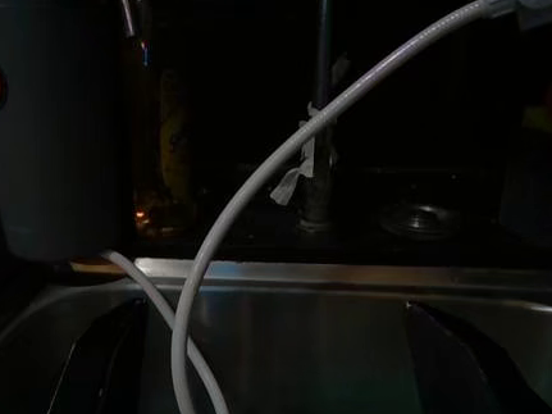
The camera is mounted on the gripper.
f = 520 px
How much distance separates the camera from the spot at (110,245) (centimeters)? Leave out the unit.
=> 47.6
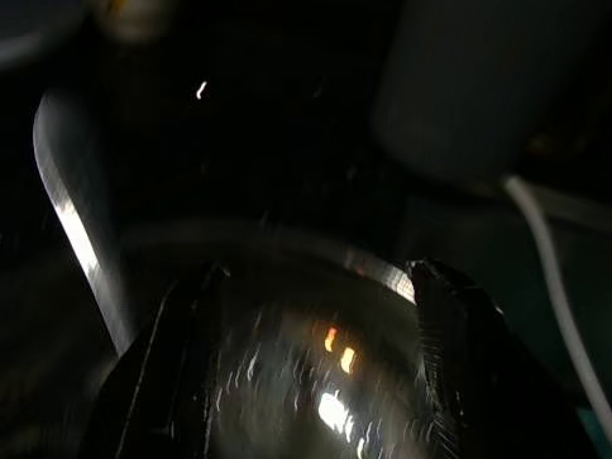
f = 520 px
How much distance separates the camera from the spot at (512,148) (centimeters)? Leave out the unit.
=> 33.3
